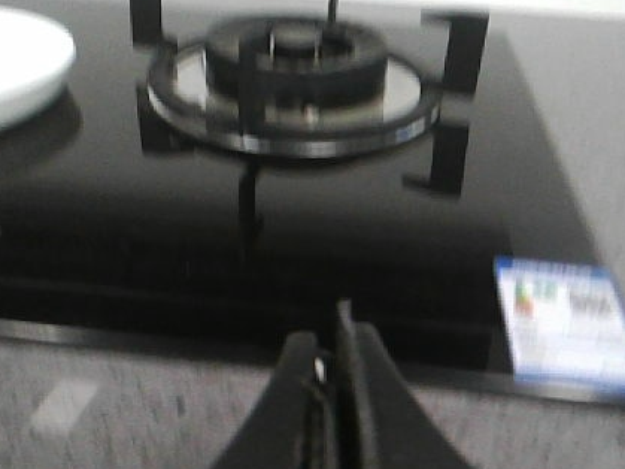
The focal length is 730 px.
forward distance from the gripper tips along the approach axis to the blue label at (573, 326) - 130 mm
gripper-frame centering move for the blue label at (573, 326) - right 86 mm; down 68 mm
